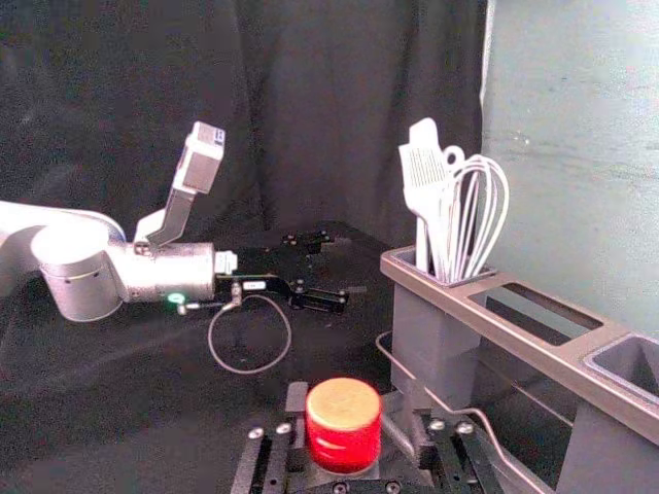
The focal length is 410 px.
**From where the camera stands, is the point at (152, 383) or the red cap at (343, 423) closer? Answer in a sentence.**
Between the point at (152, 383) and the red cap at (343, 423), the lens is nearest to the red cap at (343, 423).

**From where the camera stands, is the point at (424, 237) or the point at (342, 318) closer? Answer in a sentence.**
Between the point at (424, 237) and the point at (342, 318), the lens is nearest to the point at (424, 237).

**From where the camera stands, is the point at (345, 300) or the point at (441, 163) closer? Answer in a sentence.**
Between the point at (345, 300) and the point at (441, 163), the lens is nearest to the point at (441, 163).

**From where the camera stands, is the point at (548, 316) or the point at (168, 379) closer? Answer in a sentence.**
Between the point at (548, 316) and the point at (168, 379), the lens is nearest to the point at (168, 379).

**Distance of the point at (424, 237) relative to the red cap at (343, 423)? Answer in a sentence.**
Measured point to point, the red cap at (343, 423) and the point at (424, 237) are 20.1 cm apart.

**distance from the point at (152, 383) to the point at (345, 300)? Answer in a sentence.**
The straight-line distance between the point at (152, 383) and the point at (345, 300) is 22.5 cm.

